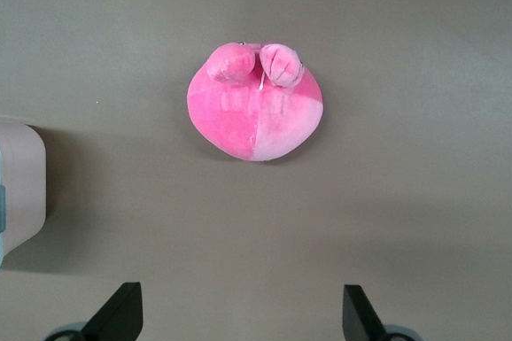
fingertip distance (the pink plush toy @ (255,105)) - 291 mm
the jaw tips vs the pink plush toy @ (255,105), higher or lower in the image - lower
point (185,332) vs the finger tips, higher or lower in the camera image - lower
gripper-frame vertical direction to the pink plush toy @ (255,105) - up
